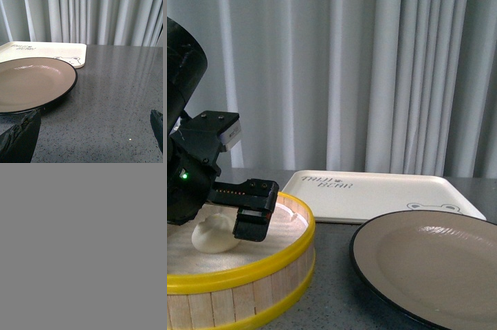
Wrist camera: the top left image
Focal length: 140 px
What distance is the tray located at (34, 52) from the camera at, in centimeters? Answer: 58.0 cm.
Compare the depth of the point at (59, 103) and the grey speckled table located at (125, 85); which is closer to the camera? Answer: The point at (59, 103).
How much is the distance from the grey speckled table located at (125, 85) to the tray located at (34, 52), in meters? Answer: 0.411 m.
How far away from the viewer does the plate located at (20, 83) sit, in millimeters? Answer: 327 mm.
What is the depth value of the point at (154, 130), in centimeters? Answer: 9.4 cm.
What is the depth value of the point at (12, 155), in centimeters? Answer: 6.7 cm.
